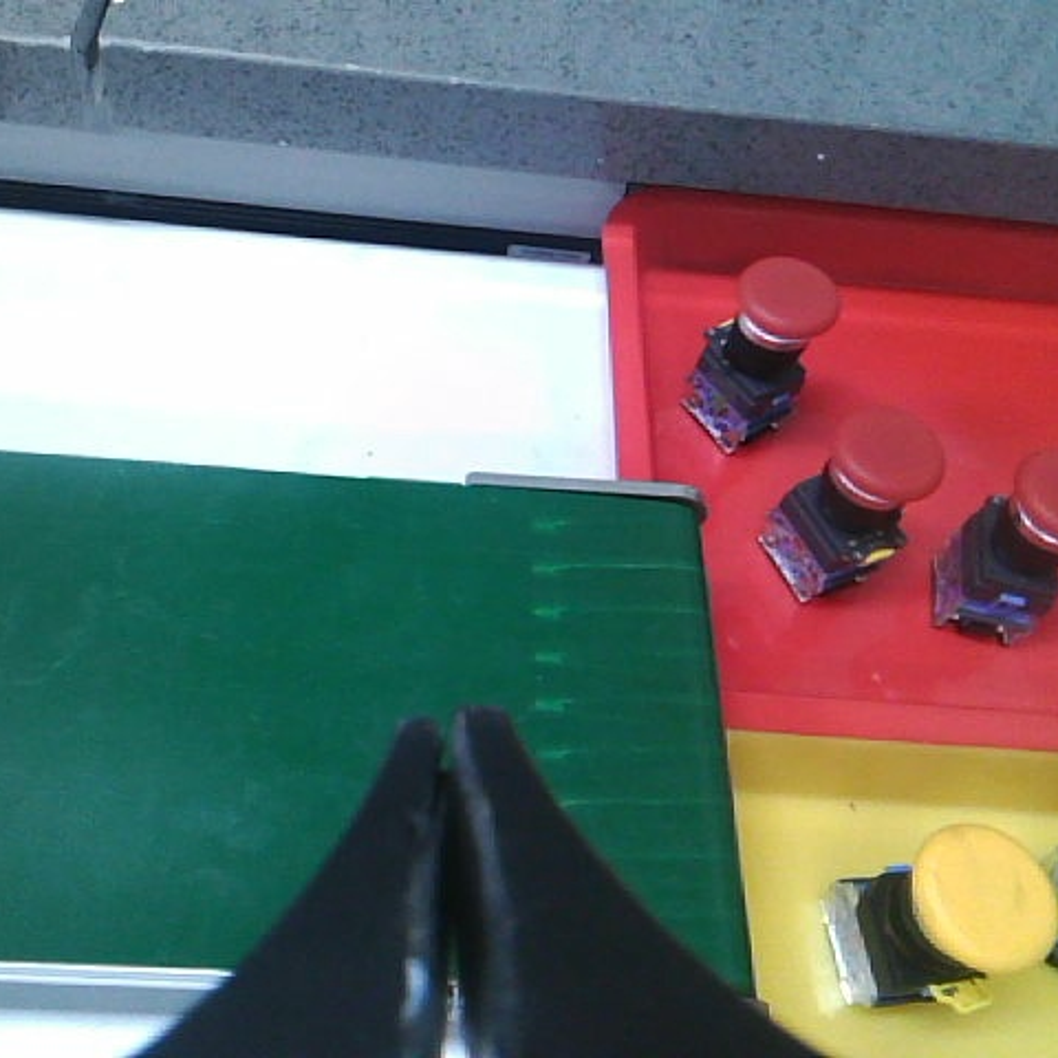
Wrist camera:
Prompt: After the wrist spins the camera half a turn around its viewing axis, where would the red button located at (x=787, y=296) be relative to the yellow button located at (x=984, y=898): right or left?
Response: right

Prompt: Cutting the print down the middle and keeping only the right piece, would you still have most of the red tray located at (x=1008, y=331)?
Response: yes

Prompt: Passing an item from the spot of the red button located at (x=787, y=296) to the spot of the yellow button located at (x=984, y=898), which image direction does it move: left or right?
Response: right

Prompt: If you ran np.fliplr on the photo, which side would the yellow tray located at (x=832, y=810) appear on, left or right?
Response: left

